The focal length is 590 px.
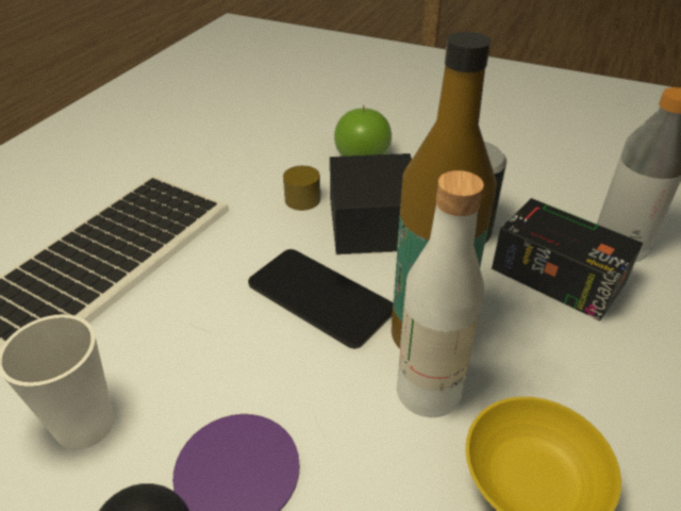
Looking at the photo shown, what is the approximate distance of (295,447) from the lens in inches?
19.85

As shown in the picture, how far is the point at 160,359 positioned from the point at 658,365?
483 mm

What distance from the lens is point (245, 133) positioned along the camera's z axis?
914 mm

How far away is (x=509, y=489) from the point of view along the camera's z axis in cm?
47.6

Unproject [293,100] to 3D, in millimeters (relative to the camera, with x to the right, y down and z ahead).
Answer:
(-79, -260, 997)

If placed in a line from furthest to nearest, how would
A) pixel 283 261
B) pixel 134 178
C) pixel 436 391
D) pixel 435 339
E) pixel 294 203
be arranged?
pixel 134 178 → pixel 294 203 → pixel 283 261 → pixel 436 391 → pixel 435 339

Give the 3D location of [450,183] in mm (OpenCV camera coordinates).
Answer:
(74, -48, 401)

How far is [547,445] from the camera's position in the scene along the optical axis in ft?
1.652

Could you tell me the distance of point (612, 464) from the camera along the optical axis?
464mm

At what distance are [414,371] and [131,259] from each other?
35.5 cm

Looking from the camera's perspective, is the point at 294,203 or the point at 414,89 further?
the point at 414,89

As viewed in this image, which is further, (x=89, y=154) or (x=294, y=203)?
(x=89, y=154)

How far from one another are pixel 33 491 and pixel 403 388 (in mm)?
316

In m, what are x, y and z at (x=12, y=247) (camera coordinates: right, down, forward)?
(-0.393, -0.010, 0.711)

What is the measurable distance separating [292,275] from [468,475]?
11.14 inches

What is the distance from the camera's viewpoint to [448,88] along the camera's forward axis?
424 millimetres

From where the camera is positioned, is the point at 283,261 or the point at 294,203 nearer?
the point at 283,261

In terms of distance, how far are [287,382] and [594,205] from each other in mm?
470

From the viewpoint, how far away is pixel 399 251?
0.525 m

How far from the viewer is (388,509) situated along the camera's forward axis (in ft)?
1.535

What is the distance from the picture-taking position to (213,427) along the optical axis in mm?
519

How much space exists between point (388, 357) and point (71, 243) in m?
0.394

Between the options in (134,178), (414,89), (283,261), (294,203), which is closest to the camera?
(283,261)
